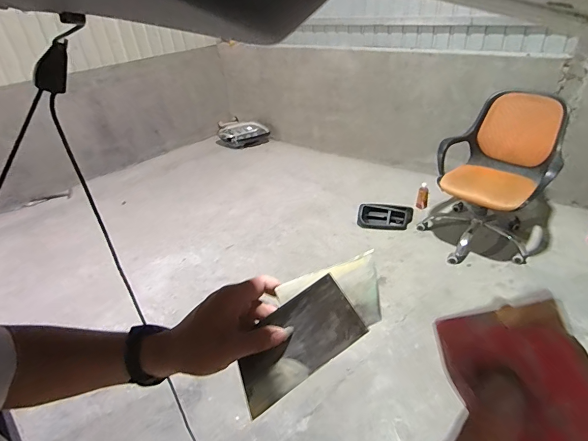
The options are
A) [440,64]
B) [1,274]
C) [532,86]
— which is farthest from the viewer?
[440,64]

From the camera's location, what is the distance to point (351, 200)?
262.4 cm

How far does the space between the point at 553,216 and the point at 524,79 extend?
0.861 metres

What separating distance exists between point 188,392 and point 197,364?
1.391m

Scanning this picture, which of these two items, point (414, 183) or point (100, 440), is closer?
point (100, 440)

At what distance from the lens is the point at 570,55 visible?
2.098 m

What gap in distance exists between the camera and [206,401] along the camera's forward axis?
5.024ft

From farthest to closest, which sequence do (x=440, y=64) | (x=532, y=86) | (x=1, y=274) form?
(x=440, y=64) > (x=532, y=86) > (x=1, y=274)

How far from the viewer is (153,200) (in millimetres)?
2767

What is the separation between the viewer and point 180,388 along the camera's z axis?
1.579 meters

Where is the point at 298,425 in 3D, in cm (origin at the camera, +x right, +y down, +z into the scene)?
(1.7, 78.6, 142.0)

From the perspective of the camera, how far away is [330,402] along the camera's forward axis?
1.483 metres

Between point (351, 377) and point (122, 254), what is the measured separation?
156.3cm

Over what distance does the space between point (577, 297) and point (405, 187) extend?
1.171 metres

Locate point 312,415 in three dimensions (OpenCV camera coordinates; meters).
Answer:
(0.071, 0.766, 1.457)

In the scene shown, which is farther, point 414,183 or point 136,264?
point 414,183

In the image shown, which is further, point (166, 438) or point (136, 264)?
point (136, 264)

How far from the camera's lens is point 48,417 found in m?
1.472

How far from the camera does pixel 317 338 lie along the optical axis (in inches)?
15.16

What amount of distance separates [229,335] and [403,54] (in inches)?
107.98

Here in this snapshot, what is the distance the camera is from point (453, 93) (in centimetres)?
254.2

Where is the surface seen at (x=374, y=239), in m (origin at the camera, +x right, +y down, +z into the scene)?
(0.498, 0.118, 2.293)

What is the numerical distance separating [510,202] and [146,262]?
2.028 metres
